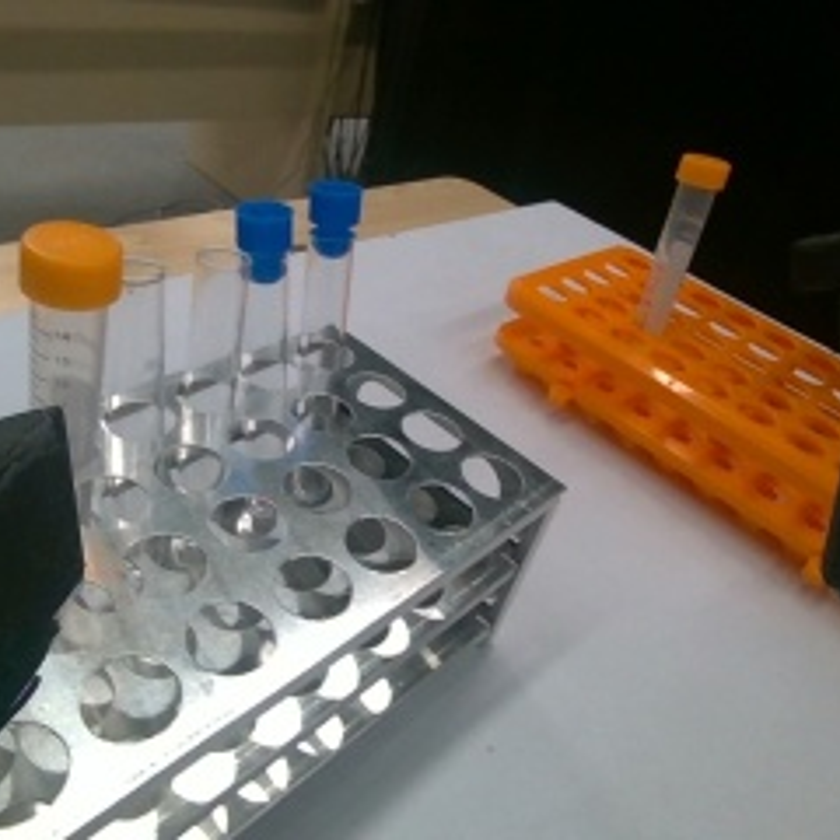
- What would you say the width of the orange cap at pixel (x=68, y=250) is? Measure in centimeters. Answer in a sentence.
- For the orange cap at pixel (x=68, y=250), the width is 1.9 centimeters.
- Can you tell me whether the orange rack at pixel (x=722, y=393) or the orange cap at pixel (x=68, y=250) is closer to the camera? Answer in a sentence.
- Looking at the orange rack at pixel (x=722, y=393) and the orange cap at pixel (x=68, y=250), what sits nearer the lens is the orange cap.
